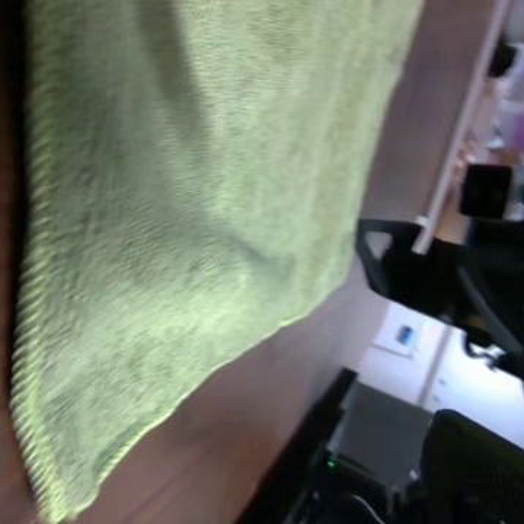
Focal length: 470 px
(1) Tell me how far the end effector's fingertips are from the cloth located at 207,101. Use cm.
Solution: It measures 8.4 centimeters.
